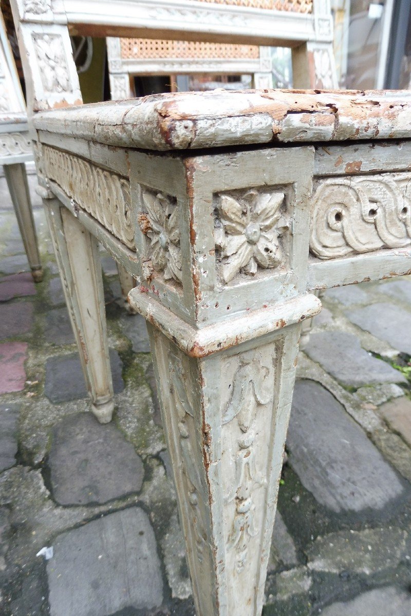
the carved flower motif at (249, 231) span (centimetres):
5.4
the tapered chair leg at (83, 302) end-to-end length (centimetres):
28.4
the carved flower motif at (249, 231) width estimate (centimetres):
3.7
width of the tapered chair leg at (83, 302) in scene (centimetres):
4.5
